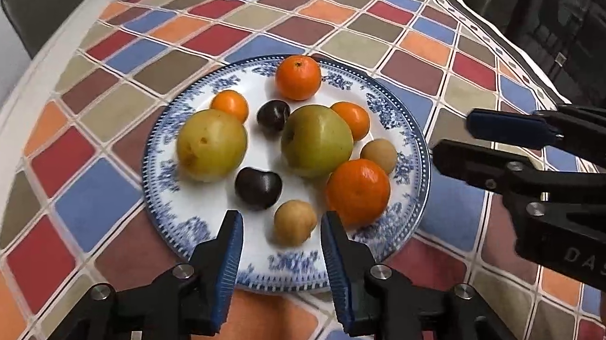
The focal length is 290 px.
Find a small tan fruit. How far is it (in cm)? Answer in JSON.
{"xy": [295, 221], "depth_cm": 15.8}
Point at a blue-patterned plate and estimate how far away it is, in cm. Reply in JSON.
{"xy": [412, 129], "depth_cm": 21.7}
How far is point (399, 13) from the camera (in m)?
0.399
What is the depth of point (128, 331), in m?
0.063
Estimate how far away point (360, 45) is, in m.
0.322
